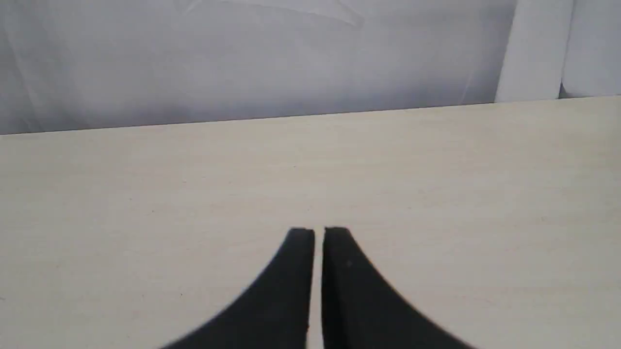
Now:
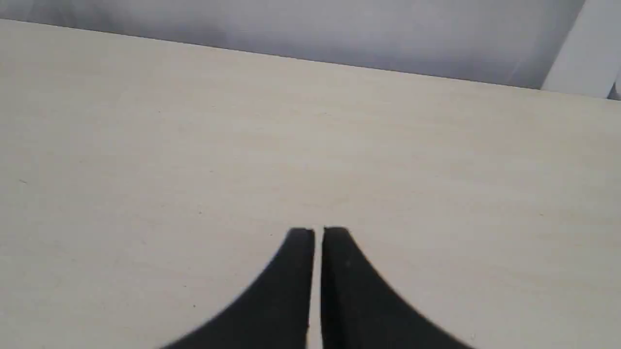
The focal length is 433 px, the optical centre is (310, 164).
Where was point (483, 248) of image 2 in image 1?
[466, 269]
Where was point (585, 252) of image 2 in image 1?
[564, 252]
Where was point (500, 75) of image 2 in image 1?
[454, 97]
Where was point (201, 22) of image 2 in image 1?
[162, 102]
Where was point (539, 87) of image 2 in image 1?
[492, 101]
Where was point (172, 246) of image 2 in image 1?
[159, 332]
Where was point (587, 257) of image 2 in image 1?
[567, 257]
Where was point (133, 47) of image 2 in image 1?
[99, 140]
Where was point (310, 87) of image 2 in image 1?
[276, 144]
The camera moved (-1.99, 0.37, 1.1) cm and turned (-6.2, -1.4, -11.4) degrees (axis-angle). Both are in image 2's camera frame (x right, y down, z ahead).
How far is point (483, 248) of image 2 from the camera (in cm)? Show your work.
Same point in image 1: (466, 269)
Lens distortion: small
Without the rotation = (466, 269) rotated by (6.2, 1.4, 11.4) degrees = (455, 251)
Parallax in x = 455 - 483 = -28 px
Pixels from centre = 455 - 310 = 145 px
Depth = (focal length * move right - pixels from centre * move ahead) / parallax = (433 * (-1.99) - 145 * 1.1) / (-28) = (-861.67 - 159.5) / (-28) = -1021.17 / (-28) = 36.5 cm
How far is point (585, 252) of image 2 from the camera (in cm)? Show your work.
Same point in image 1: (564, 252)
Lens distortion: small
Without the rotation = (564, 252) rotated by (6.2, 1.4, 11.4) degrees = (555, 254)
Parallax in x = 555 - 585 = -30 px
Pixels from centre = 555 - 310 = 245 px
Depth = (focal length * move right - pixels from centre * move ahead) / parallax = (433 * (-1.99) - 245 * 1.1) / (-30) = (-861.67 - 269.5) / (-30) = -1131.17 / (-30) = 37.7 cm
